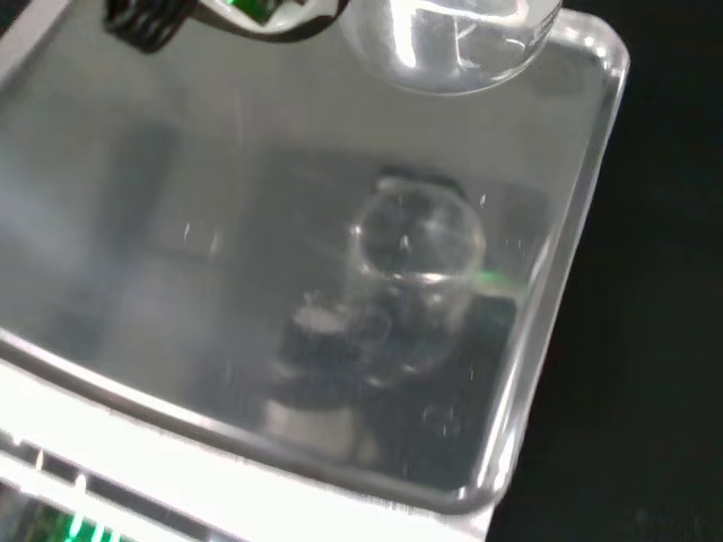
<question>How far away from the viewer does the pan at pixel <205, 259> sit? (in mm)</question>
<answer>270 mm.</answer>
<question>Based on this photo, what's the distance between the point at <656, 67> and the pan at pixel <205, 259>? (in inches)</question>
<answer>8.5 in.</answer>
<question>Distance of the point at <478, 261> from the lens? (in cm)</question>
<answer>26.9 cm.</answer>
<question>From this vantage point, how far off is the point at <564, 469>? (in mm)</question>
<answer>238 mm.</answer>
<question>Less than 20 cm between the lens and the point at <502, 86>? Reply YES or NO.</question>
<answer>NO.</answer>
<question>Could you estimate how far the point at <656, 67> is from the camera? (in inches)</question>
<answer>12.3 in.</answer>
